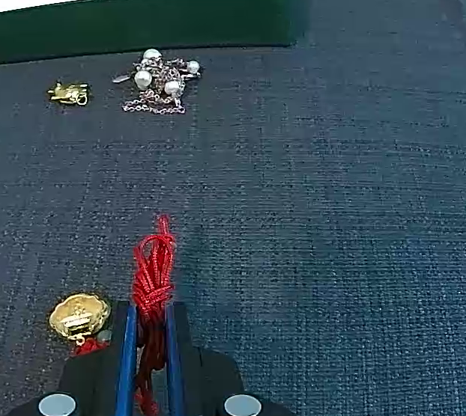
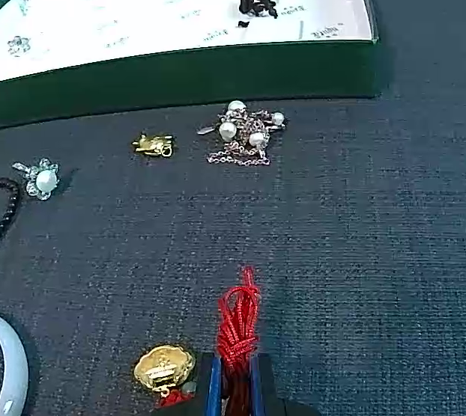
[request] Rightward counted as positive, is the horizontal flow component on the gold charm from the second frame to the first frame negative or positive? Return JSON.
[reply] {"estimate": "negative"}
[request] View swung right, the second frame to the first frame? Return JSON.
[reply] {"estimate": "yes"}
